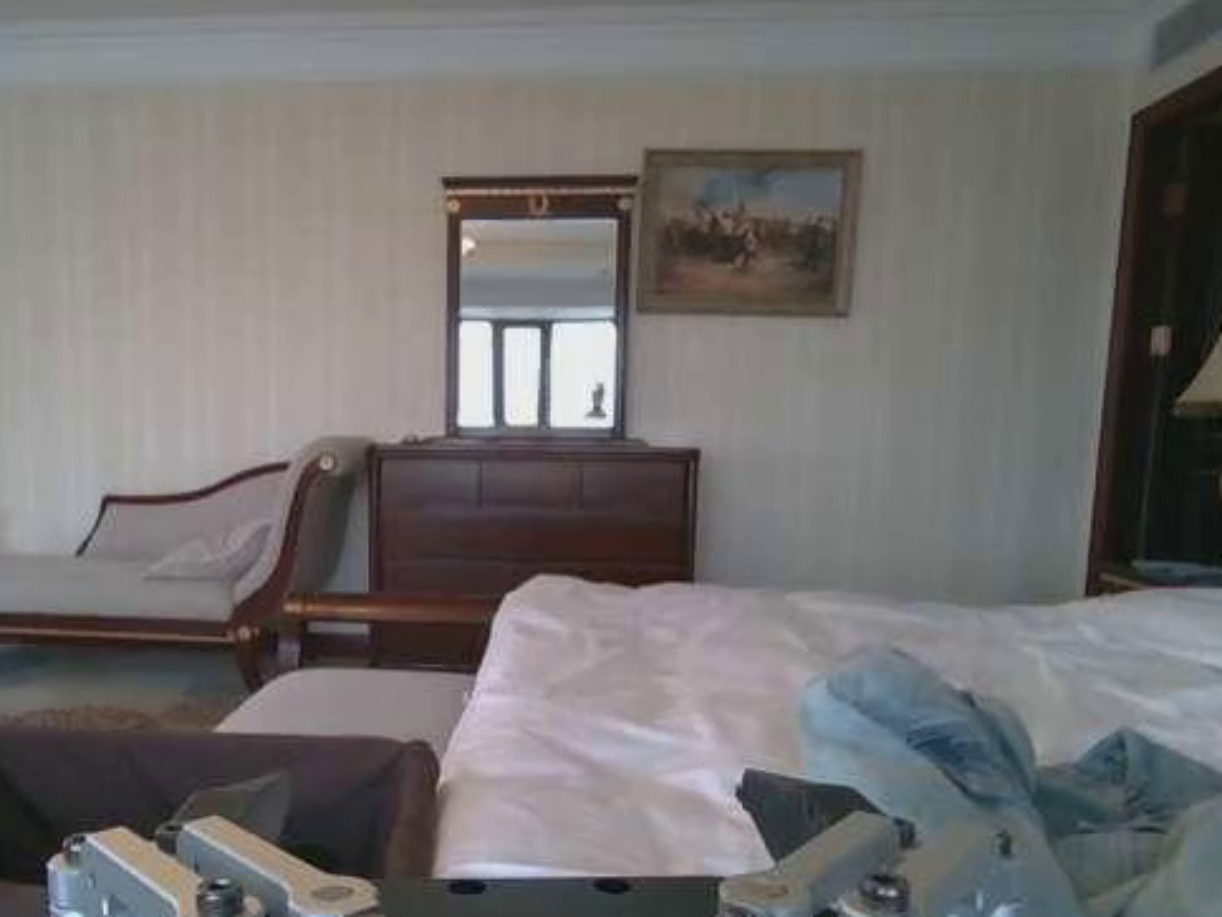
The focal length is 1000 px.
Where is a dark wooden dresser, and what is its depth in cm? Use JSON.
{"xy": [475, 519], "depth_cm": 353.9}
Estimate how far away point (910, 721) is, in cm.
62.3
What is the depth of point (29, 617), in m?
3.437
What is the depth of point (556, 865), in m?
0.690
